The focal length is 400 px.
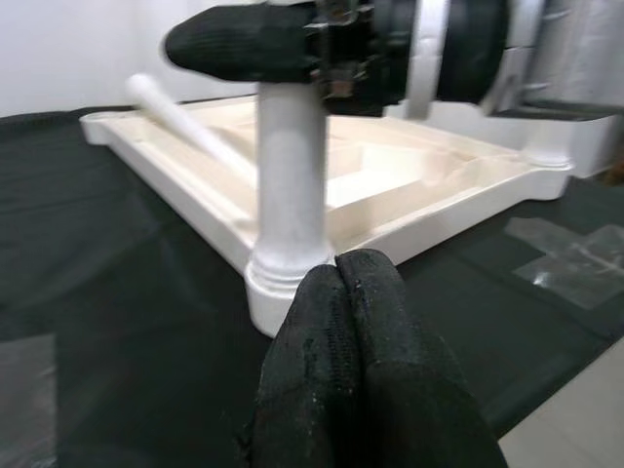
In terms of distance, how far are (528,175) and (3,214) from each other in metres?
0.53

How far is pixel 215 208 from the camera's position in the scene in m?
0.32

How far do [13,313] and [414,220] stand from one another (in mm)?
295

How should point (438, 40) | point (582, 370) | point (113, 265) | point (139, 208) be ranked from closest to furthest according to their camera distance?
point (438, 40) < point (582, 370) < point (113, 265) < point (139, 208)

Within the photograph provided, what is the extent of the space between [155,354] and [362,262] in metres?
0.20

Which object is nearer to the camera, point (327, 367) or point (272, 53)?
point (327, 367)

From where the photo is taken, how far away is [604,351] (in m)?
0.25

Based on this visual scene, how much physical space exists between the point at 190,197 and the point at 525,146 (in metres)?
0.35

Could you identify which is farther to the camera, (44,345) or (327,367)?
(44,345)

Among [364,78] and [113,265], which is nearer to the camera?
[364,78]

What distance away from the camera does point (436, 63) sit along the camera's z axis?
0.504ft

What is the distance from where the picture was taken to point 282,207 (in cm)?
21.9

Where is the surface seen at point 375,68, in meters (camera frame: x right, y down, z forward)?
(0.024, -0.066, 0.158)

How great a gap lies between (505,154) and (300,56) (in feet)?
1.22

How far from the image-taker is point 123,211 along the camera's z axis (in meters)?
0.39

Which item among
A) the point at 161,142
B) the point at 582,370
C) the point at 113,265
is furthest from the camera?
the point at 161,142

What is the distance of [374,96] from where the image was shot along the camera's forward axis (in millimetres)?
166

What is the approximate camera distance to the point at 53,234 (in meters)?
0.35

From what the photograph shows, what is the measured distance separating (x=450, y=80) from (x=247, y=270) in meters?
0.15

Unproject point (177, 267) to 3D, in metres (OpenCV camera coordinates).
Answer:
(-0.108, 0.026, 0.310)

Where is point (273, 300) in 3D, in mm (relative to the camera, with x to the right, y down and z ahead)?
(-25, 39, 235)

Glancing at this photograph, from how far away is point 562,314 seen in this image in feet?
0.92

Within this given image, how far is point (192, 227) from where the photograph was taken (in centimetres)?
36.5
